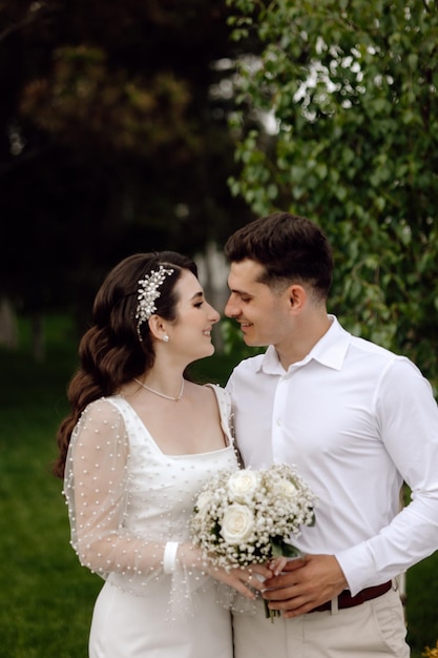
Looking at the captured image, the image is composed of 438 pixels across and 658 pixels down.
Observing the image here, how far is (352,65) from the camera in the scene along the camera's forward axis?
4938mm

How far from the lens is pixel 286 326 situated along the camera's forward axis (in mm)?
3072

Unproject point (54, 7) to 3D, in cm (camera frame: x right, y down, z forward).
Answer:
(-176, -343, 1007)

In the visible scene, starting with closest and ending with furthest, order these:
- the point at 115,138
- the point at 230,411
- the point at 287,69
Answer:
1. the point at 230,411
2. the point at 287,69
3. the point at 115,138

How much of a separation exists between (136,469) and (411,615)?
3.55 meters

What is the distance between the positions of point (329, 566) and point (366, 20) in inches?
119

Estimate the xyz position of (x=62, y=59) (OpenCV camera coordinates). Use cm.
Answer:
(-179, -308, 1078)

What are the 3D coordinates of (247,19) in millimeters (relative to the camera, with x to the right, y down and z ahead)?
(155, -1688, 5137)

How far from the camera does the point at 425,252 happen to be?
4891mm

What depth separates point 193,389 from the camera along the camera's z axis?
3449mm

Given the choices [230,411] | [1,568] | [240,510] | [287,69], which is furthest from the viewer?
[1,568]

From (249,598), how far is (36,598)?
13.3 feet

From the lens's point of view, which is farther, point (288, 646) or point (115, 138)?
point (115, 138)

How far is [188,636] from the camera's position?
315cm

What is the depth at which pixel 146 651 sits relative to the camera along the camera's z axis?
3.14 metres

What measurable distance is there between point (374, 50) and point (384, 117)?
1.32ft

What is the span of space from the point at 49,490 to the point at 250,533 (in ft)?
25.0

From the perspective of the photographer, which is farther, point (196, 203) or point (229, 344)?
point (196, 203)

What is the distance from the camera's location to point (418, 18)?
15.0 feet

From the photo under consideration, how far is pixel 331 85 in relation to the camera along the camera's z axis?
5098 millimetres

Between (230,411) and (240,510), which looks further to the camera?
(230,411)

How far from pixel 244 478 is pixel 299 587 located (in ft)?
1.22

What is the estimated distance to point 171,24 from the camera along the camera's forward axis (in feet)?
42.4
